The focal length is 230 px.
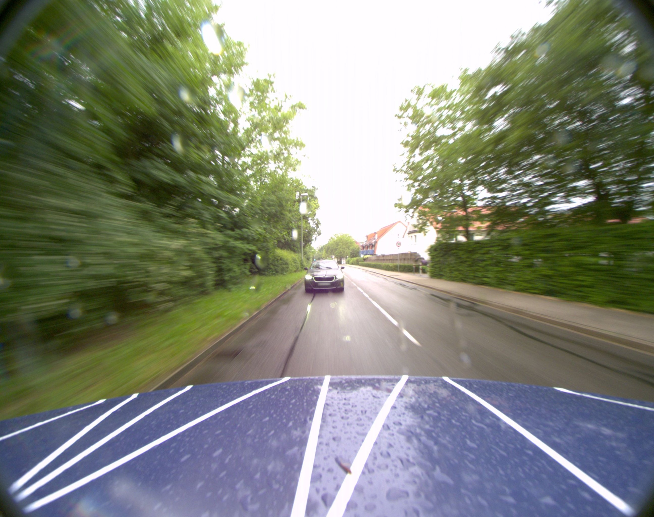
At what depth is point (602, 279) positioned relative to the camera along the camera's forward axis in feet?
19.9

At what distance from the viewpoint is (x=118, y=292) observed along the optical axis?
143 inches

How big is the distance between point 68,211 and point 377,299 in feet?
28.2

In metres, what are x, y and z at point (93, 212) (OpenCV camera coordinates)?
(-3.45, -0.72, 3.38)

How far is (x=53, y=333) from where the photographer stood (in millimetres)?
3051

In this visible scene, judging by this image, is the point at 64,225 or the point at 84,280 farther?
the point at 64,225

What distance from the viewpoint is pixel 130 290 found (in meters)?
3.66

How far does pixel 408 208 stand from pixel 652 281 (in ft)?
37.9

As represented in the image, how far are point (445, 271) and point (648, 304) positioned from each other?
30.1 ft

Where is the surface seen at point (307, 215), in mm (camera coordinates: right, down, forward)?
(-2774, -6020, 30638)

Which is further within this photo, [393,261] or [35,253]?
[393,261]

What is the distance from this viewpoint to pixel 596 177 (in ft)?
28.9

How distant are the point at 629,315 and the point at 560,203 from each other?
344 inches

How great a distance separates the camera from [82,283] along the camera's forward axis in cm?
274

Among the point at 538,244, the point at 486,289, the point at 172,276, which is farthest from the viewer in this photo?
the point at 486,289

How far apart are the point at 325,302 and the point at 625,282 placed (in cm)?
877

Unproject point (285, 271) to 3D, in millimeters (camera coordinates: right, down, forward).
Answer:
(-3292, 808, 17568)

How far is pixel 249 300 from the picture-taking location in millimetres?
7901

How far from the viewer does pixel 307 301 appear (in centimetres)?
928

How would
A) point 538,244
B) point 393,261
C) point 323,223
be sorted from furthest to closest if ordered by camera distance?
point 323,223, point 393,261, point 538,244

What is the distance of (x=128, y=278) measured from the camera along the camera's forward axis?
3.83 metres

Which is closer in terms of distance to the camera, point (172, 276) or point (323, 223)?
point (172, 276)

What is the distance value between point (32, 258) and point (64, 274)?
353 mm
